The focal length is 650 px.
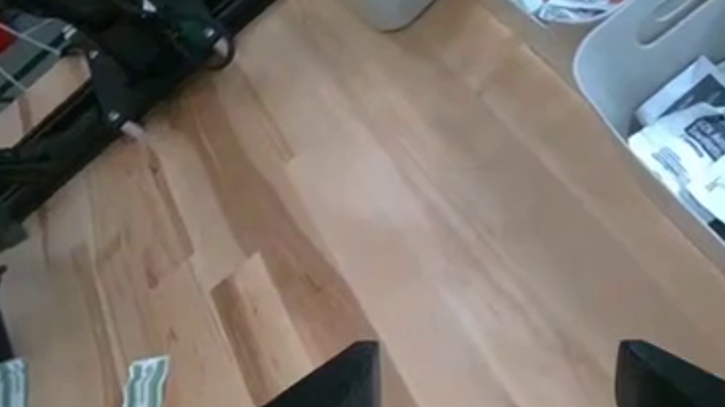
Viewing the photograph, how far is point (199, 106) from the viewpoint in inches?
22.28

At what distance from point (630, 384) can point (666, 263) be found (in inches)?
9.14

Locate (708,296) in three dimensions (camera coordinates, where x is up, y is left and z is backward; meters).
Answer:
(-0.043, -0.161, -0.280)

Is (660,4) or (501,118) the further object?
(501,118)

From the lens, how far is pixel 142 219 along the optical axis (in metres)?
0.534

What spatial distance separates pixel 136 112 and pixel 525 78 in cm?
34.5

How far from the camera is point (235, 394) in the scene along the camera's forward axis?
1.313 feet

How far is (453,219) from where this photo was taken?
0.377 meters

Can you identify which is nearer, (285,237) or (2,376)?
(285,237)

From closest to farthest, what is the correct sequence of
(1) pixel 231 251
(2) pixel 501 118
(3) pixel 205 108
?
(2) pixel 501 118, (1) pixel 231 251, (3) pixel 205 108

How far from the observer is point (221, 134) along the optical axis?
533 mm

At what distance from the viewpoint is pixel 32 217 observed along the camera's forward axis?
61.6 cm

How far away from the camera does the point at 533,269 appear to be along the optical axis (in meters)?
0.335

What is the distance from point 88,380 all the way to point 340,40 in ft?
1.017

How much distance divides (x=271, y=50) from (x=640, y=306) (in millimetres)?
373

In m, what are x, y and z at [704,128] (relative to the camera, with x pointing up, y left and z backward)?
(0.035, -0.158, -0.284)

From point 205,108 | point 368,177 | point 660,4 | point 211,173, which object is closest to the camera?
point 660,4

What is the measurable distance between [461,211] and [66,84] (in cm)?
49.4

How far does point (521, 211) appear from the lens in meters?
0.356

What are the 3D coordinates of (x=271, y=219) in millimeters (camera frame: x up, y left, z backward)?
(-12, 61, -457)

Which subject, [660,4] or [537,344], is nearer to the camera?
[660,4]

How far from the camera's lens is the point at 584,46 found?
0.929ft

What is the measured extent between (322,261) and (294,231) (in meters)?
0.036
